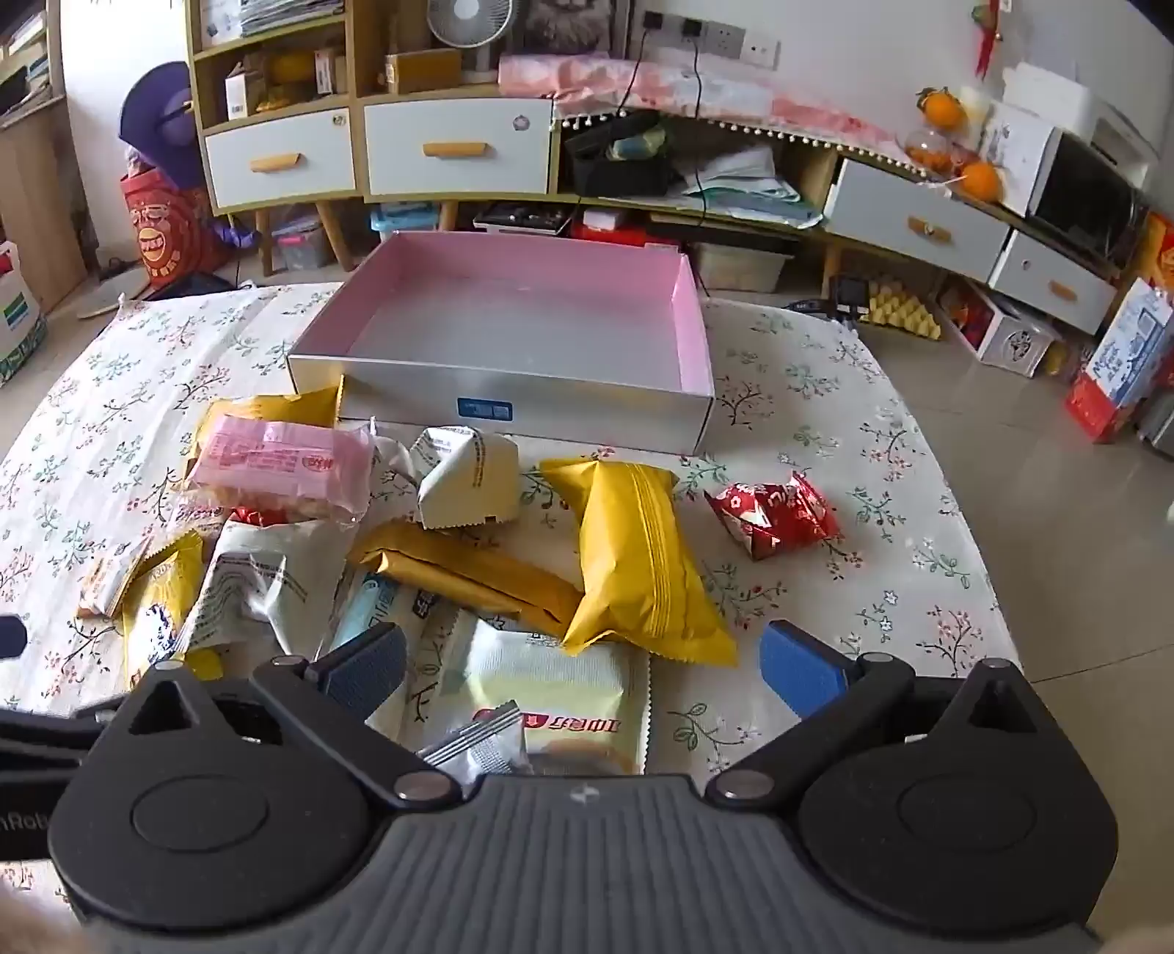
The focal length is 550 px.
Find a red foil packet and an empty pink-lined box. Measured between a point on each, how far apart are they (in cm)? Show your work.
Red foil packet: pixel (775, 514), depth ≈ 25.6 cm
Empty pink-lined box: pixel (514, 323), depth ≈ 39.2 cm
Offset across the image ≈ 20.0 cm
Depth offset = 39.2 − 25.6 = 13.6 cm
Straight-line distance = √(offset across the image² + depth offset²) = √(20.0² + 13.6²) = 24.2 cm
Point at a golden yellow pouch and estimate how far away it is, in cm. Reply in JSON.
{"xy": [639, 558], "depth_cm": 21.3}
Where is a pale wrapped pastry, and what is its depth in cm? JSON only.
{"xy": [551, 683], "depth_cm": 20.4}
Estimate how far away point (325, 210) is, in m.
0.948
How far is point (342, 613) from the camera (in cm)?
20.6
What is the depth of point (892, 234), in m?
0.896
